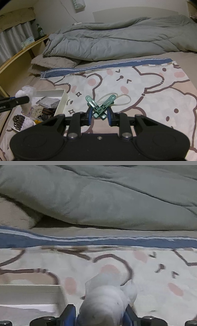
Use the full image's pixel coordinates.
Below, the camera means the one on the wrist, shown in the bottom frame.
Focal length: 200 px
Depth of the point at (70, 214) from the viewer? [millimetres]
It's 677 mm away.
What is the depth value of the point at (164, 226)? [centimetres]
It's about 77.3 cm away.
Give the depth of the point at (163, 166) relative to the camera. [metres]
The camera is 1.029 m from the point at (163, 166).
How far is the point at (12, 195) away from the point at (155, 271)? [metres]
About 0.477 m.
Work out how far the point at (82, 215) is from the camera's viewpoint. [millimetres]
I'd estimate 690 mm.
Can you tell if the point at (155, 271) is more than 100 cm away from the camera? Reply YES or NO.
NO
